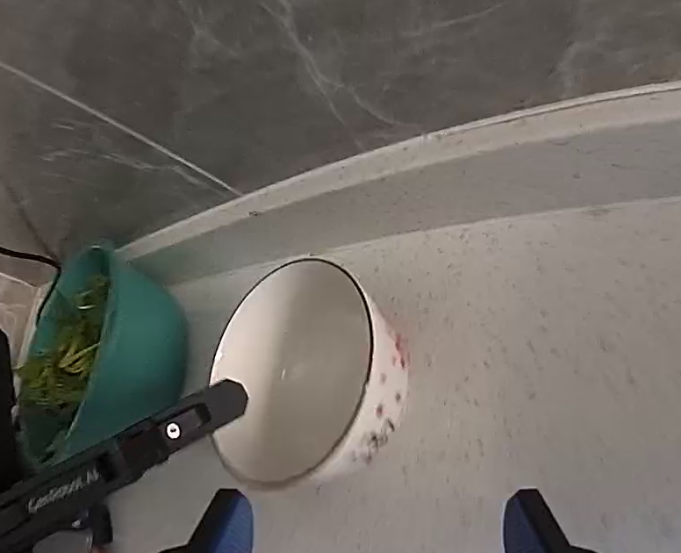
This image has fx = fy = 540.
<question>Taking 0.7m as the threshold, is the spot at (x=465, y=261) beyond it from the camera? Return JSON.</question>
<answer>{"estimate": false}</answer>
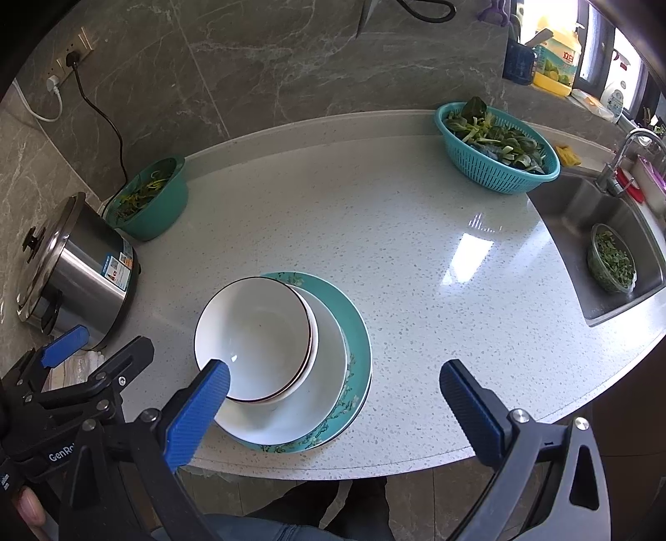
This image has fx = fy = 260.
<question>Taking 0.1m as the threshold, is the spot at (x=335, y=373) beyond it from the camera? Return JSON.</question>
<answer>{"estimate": true}</answer>
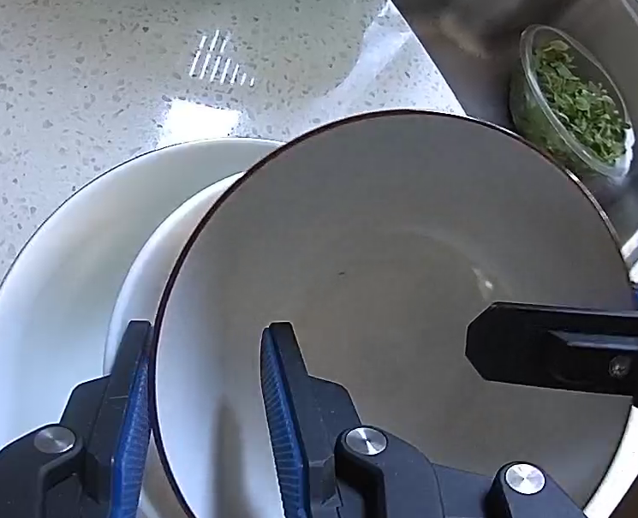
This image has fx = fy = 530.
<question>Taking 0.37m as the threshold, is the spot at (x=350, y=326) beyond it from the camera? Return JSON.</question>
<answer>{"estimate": false}</answer>
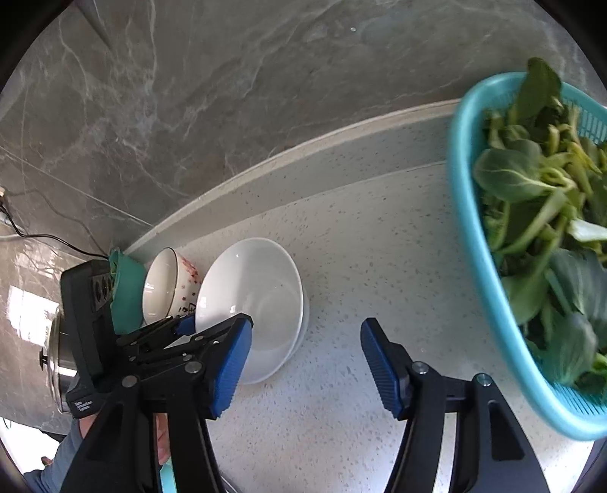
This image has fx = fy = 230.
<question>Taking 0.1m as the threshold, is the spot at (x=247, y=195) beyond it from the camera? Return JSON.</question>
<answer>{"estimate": true}</answer>
